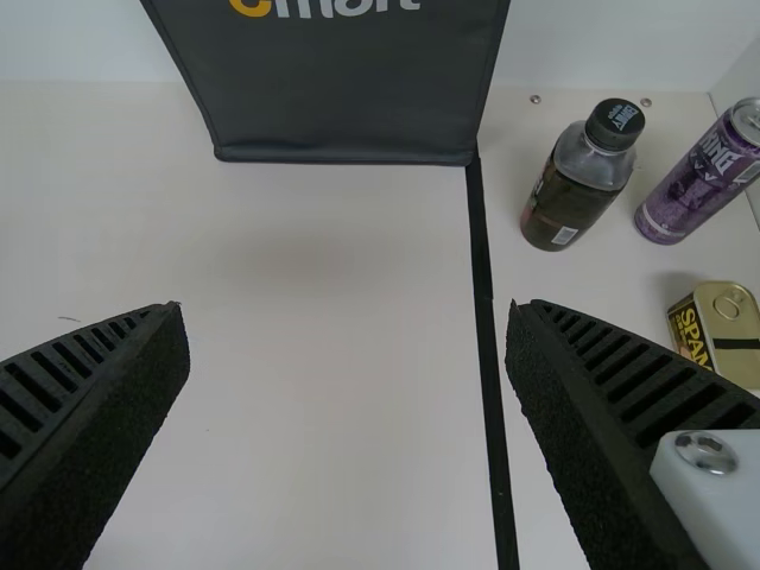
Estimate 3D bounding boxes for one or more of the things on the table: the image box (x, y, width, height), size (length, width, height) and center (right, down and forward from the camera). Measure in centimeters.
- dark plastic bottle: [521, 99, 124, 153], [6.3, 5.0, 16.8], [17.6, -8.6, 42.7] cm

